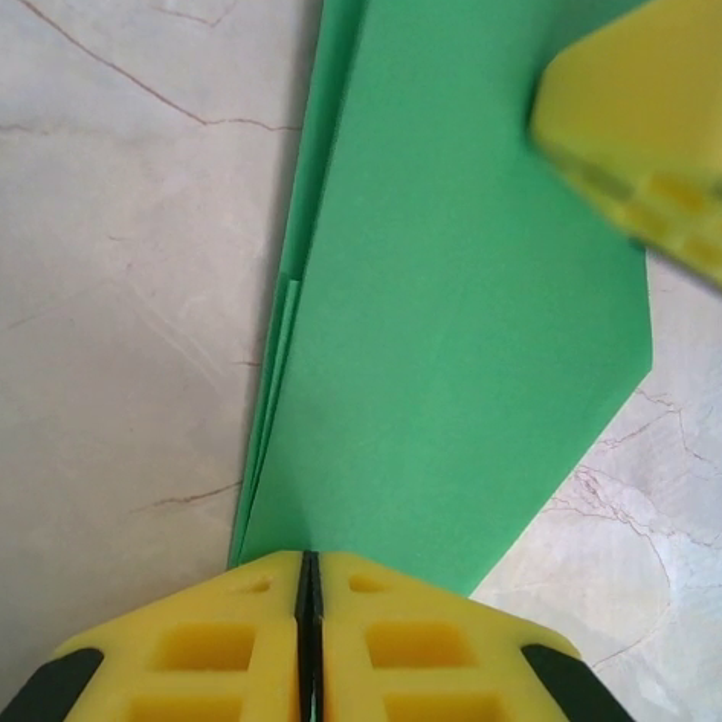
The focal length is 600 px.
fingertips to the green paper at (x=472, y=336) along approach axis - 33 millimetres
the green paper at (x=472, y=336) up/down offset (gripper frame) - 27 millimetres up
